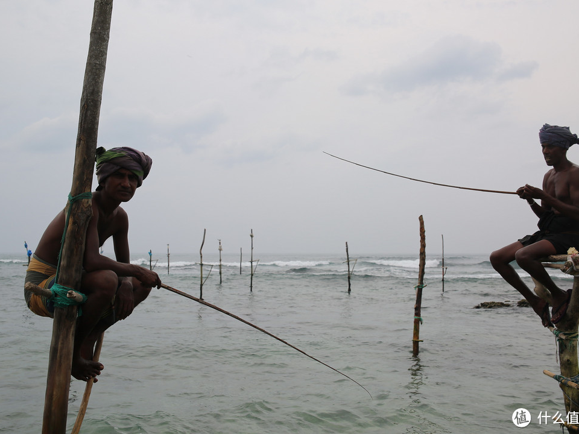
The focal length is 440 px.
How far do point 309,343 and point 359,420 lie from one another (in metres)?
4.58

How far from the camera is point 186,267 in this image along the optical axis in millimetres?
48201

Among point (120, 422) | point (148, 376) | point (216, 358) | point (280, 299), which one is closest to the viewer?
point (120, 422)

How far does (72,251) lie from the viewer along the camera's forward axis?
2.47m

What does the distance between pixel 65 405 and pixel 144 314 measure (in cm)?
1179

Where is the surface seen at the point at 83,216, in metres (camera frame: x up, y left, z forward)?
(0.00, 1.18, 2.50)

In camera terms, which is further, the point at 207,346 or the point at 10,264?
the point at 10,264

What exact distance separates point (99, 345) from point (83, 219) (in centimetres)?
108

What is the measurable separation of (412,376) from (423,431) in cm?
232

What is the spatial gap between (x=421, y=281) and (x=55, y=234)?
682 centimetres

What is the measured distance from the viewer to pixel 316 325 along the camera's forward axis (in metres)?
12.2

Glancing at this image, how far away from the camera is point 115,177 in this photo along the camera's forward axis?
2.78 meters

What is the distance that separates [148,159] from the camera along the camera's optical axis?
2.95 metres

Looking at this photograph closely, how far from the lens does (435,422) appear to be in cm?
531

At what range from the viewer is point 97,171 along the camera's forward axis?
9.27ft

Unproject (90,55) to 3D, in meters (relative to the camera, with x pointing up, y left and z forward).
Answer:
(0.95, 1.17, 2.56)

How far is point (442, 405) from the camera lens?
19.3 feet

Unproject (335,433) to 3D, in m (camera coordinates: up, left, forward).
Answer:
(-2.45, -0.52, 4.93)

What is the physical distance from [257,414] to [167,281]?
82.5ft

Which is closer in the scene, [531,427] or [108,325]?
[108,325]

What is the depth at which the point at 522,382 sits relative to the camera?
704 centimetres

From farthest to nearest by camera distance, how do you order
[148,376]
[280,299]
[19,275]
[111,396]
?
[19,275] > [280,299] > [148,376] > [111,396]

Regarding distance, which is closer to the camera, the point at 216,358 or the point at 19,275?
the point at 216,358
